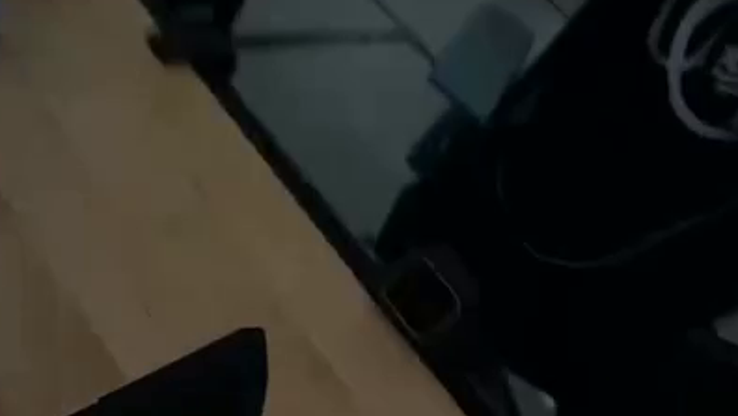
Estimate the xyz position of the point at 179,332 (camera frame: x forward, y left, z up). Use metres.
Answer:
(0.302, 0.092, -0.062)

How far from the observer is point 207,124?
0.407 m

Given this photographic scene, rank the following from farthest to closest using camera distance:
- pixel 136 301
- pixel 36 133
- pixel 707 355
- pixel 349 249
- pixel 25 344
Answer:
1. pixel 349 249
2. pixel 36 133
3. pixel 136 301
4. pixel 25 344
5. pixel 707 355

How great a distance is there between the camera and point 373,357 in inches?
13.59

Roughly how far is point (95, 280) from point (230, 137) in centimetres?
14.1

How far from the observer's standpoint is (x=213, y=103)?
42.2 cm

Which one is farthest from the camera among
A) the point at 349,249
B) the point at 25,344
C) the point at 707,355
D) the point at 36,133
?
the point at 349,249

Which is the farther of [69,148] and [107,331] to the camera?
[69,148]

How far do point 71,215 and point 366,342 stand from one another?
0.168 metres

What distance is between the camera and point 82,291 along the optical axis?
293 mm

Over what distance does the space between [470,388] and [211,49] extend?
0.975ft

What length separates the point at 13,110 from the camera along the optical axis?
1.127 ft

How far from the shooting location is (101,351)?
27.8 cm

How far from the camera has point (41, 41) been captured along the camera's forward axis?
0.386 meters

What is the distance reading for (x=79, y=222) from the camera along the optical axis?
31.7 centimetres

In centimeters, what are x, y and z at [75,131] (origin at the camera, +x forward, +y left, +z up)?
(35.3, 16.2, 4.2)

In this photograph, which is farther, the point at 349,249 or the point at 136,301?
the point at 349,249

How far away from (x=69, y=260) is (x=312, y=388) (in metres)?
0.133

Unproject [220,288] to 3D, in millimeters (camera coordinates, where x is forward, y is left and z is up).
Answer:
(330, 79, -43)

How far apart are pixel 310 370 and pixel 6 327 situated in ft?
0.455

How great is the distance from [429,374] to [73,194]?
0.218m

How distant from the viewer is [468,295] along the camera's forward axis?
1.102 ft

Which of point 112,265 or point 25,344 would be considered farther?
point 112,265
